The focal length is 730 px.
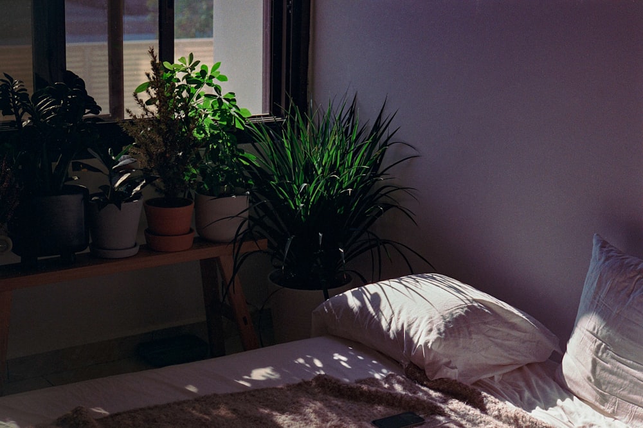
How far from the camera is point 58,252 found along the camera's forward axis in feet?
8.10

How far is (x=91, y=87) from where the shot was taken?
2963mm

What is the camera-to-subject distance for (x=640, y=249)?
83.8 inches

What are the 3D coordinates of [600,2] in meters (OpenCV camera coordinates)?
(0.84, -0.63, 2.18)

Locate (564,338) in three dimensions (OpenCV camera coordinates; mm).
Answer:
(798, 409, 2393)

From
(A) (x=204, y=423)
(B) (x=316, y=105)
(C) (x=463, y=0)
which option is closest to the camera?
(A) (x=204, y=423)

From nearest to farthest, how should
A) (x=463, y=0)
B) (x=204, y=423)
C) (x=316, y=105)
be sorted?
(x=204, y=423), (x=463, y=0), (x=316, y=105)

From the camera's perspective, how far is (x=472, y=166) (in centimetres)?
269

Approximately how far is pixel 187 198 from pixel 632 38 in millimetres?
1621

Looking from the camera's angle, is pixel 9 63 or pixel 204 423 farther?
pixel 9 63

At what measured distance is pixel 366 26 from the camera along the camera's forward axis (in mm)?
3143

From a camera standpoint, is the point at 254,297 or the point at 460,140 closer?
the point at 460,140

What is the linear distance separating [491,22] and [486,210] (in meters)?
0.67

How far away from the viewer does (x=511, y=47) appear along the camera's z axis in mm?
2482

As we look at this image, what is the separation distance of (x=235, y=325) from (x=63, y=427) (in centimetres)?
163

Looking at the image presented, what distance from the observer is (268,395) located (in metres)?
1.99

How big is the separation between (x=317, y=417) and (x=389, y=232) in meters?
1.40

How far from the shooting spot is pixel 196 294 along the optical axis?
333 centimetres

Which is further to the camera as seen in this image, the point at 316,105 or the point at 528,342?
the point at 316,105

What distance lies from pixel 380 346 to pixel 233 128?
1.23 m

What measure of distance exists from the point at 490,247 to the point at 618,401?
33.1 inches

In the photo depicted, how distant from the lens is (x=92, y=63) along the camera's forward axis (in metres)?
2.93

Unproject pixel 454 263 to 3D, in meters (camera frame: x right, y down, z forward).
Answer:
(0.52, 0.19, 2.82)
